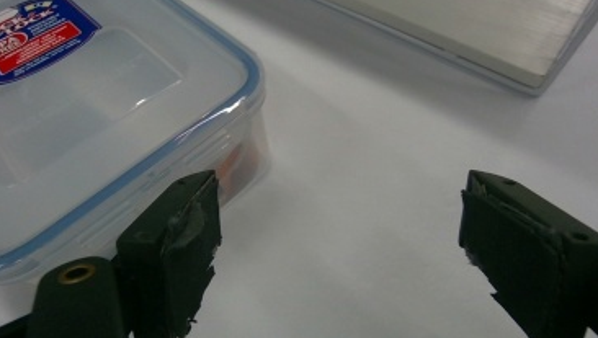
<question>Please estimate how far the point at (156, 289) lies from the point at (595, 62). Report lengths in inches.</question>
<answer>11.2 inches</answer>
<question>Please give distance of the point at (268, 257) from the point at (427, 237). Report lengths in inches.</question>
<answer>3.1 inches</answer>
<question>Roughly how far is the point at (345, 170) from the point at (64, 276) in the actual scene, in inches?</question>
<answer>5.9 inches</answer>
